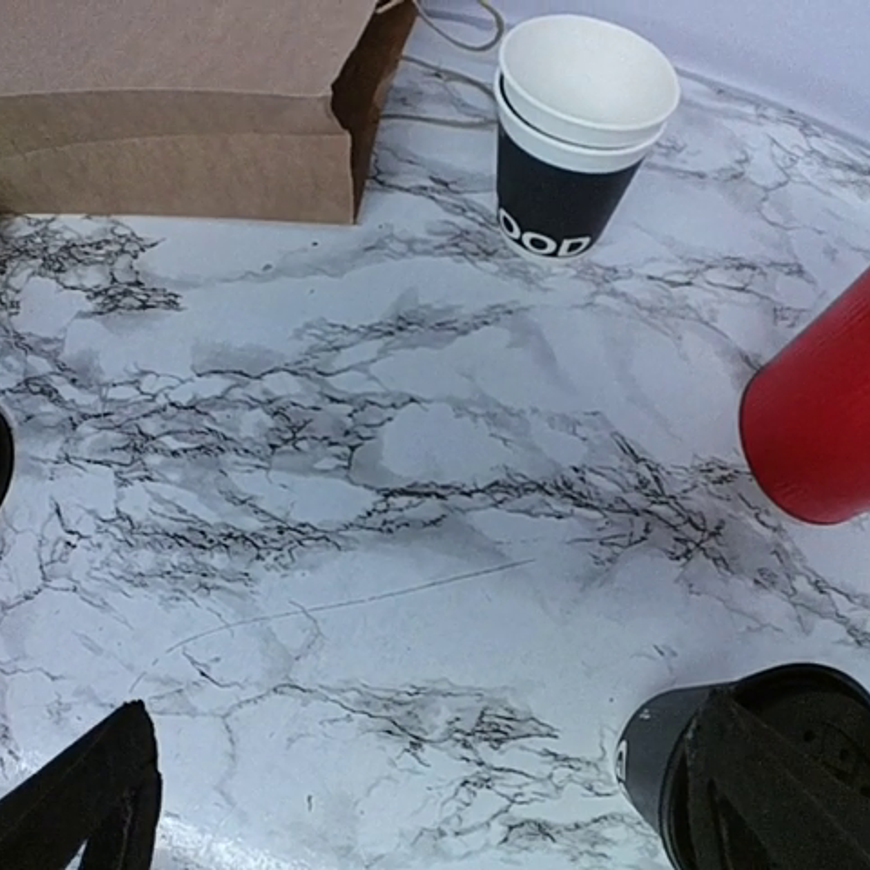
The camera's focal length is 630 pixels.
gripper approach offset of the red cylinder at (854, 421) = 0.143 m
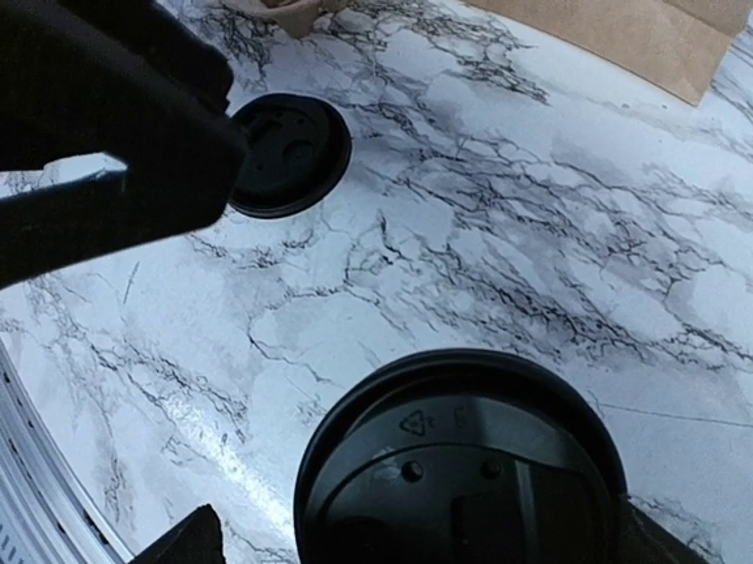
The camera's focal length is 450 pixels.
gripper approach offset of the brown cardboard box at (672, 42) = 0.221 m
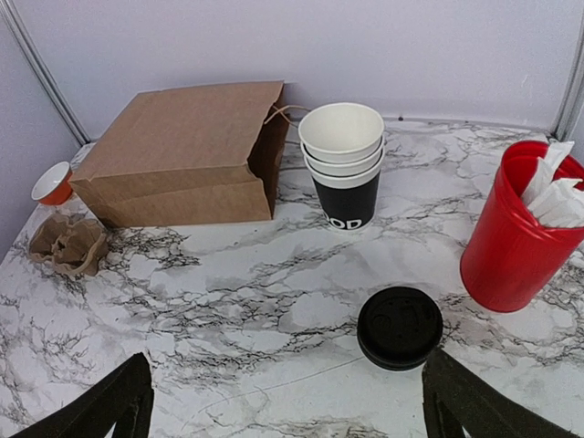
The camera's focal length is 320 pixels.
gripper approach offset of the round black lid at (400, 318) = 0.148 m
